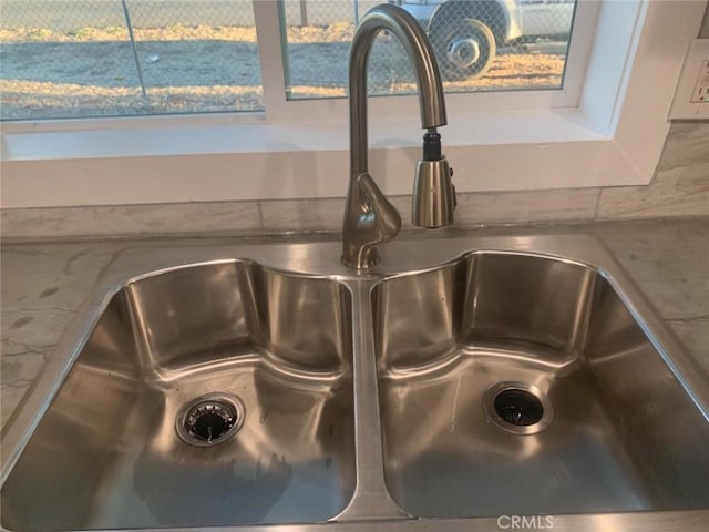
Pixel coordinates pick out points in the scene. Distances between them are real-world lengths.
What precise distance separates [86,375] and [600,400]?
2.43 feet

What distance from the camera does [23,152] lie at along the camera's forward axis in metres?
0.97

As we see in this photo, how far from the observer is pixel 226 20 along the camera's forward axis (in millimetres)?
1014

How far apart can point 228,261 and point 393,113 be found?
41cm

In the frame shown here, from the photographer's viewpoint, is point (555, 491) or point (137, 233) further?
point (137, 233)

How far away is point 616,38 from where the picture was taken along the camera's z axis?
3.05 ft

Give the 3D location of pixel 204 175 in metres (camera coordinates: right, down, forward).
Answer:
(-0.25, -0.15, 0.95)

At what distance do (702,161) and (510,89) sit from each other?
0.35 metres

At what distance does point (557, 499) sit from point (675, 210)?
575 mm

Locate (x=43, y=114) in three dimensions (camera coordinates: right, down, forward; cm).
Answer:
(-58, -28, 107)

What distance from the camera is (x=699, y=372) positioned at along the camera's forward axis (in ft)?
2.29

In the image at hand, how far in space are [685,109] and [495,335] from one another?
18.5 inches

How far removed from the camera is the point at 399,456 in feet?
2.65

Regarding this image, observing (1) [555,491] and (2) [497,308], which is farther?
(2) [497,308]

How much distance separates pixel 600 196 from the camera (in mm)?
995

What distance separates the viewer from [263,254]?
95 cm

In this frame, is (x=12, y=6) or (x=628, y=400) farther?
(x=12, y=6)

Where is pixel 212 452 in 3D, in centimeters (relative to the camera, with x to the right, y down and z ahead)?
(-20, 26, 81)

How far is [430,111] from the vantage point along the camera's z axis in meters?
0.64

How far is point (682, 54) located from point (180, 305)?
871 millimetres

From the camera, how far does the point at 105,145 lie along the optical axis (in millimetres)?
980
